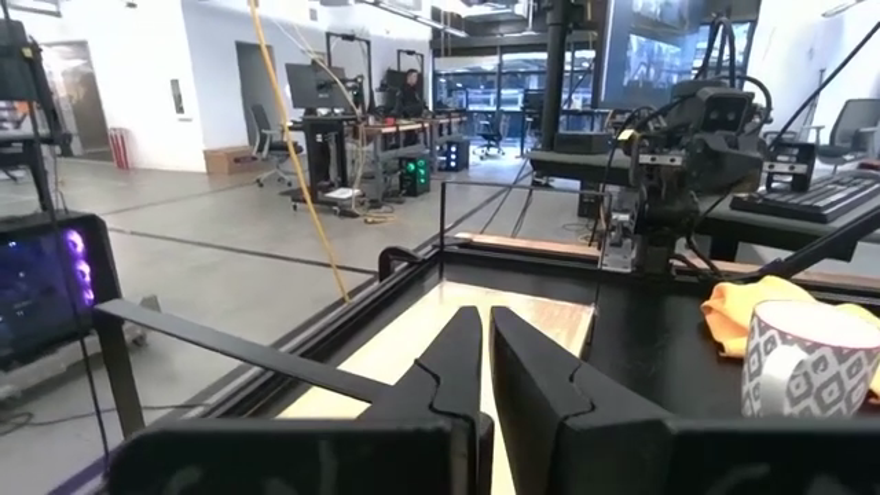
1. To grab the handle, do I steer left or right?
right
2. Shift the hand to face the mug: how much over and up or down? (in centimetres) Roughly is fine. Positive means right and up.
(+25, -11)
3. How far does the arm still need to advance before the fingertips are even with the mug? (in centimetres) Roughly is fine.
18
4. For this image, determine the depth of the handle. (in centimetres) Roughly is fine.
33
